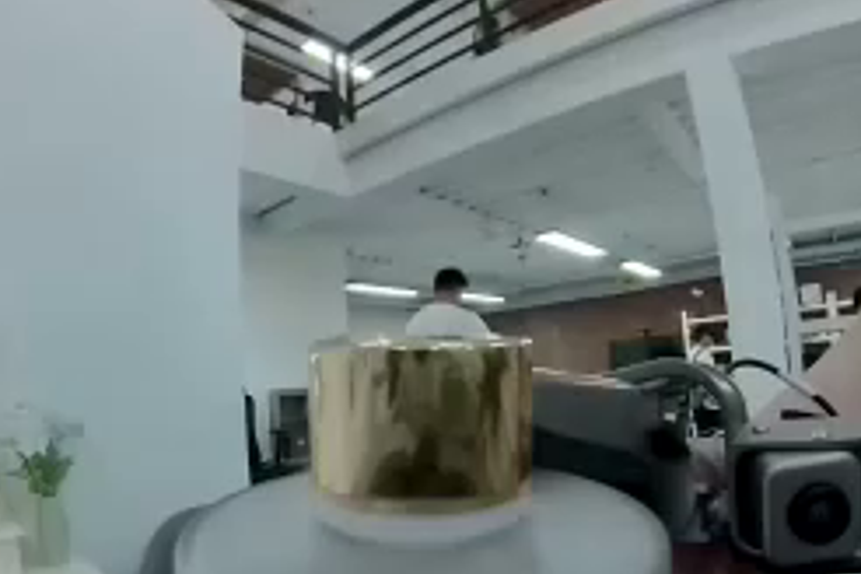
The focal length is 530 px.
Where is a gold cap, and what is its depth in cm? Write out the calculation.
Location: (414, 421)
Edge pixels: (421, 341), (421, 512)
Apparent span = 512 - 341 = 171 px
Real span ≈ 2.7 cm
Distance = focal length * real span / apparent span = 530 * 2.7 / 171 = 8.4 cm
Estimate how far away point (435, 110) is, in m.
3.32
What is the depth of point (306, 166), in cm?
375.0
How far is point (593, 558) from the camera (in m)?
0.08
